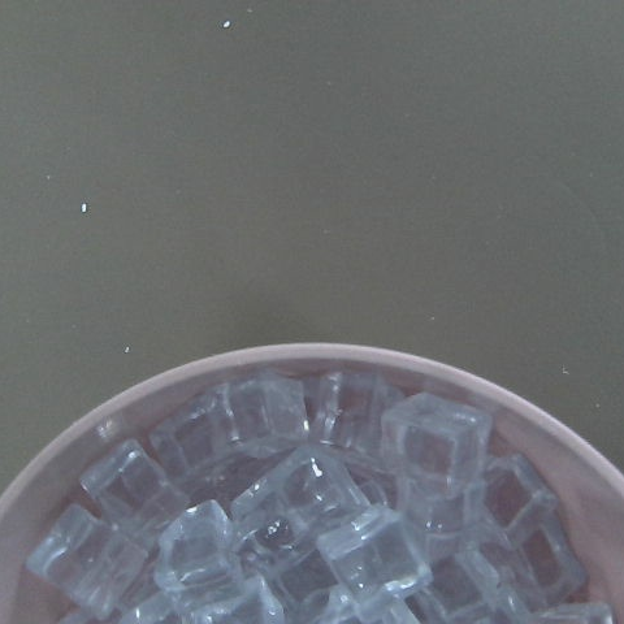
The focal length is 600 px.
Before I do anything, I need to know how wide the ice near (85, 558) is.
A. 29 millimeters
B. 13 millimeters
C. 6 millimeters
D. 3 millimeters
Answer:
A
